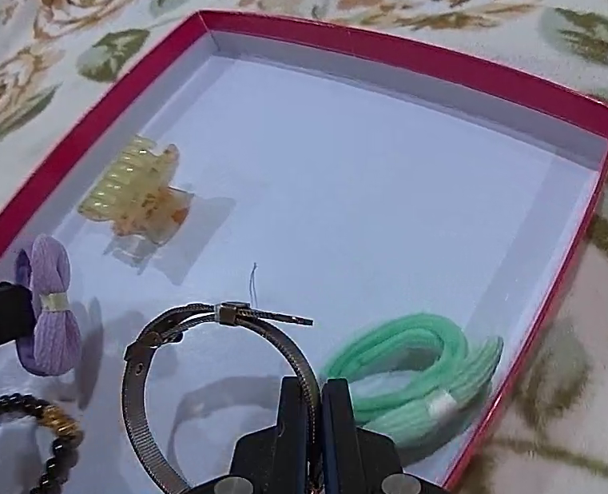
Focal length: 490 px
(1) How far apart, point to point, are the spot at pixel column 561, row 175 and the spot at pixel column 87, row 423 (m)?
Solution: ~0.199 meters.
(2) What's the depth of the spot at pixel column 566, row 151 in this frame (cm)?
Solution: ~16.3 centimeters.
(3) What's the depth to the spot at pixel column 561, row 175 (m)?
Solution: ~0.161 meters.
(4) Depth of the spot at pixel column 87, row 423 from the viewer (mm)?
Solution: ~165 millimeters.
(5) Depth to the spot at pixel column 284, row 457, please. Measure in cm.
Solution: ~8.8 centimeters.
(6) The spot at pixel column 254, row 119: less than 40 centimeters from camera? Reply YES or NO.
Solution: YES.
